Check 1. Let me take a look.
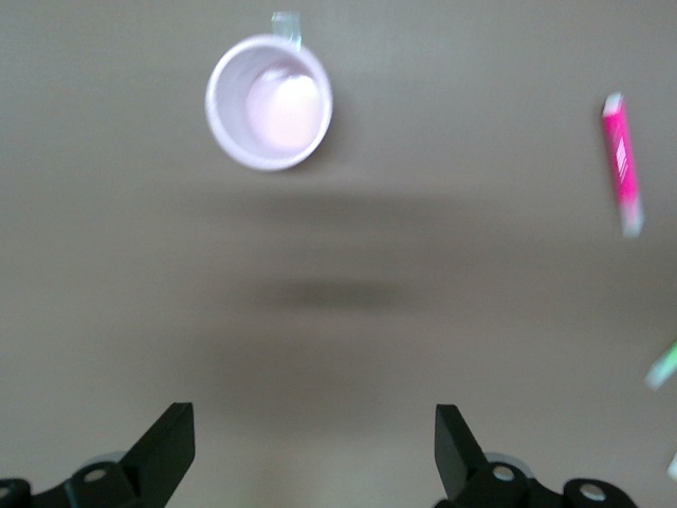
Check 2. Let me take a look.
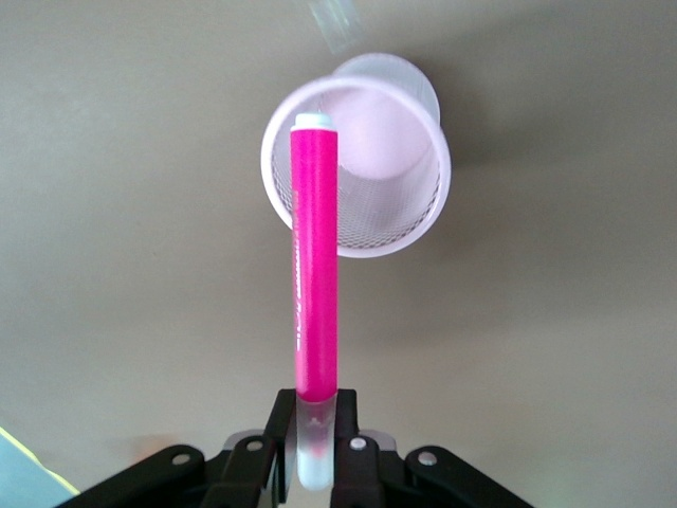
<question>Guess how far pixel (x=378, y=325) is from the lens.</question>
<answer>36.8cm.</answer>
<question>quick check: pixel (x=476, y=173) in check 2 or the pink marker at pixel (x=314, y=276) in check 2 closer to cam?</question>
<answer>The pink marker at pixel (x=314, y=276) in check 2.</answer>
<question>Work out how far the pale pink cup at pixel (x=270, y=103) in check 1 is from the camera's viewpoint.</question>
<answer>36.5cm.</answer>
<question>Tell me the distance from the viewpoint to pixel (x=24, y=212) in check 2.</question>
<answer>36.0cm.</answer>
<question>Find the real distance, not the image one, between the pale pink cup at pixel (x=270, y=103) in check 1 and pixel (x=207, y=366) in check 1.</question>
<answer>30.0cm.</answer>
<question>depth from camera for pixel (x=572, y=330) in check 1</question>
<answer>45.2cm.</answer>
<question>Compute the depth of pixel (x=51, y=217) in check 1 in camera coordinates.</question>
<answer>41.5cm.</answer>
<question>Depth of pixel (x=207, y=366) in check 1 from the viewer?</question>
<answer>47.3cm.</answer>
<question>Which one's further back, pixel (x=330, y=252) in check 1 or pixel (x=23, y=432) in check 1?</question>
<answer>Pixel (x=23, y=432) in check 1.</answer>
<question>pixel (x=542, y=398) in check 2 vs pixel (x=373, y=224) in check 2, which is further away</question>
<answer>Pixel (x=542, y=398) in check 2.</answer>
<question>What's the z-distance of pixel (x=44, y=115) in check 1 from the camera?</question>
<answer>38.2cm.</answer>
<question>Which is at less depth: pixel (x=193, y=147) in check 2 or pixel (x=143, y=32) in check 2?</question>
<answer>Pixel (x=143, y=32) in check 2.</answer>
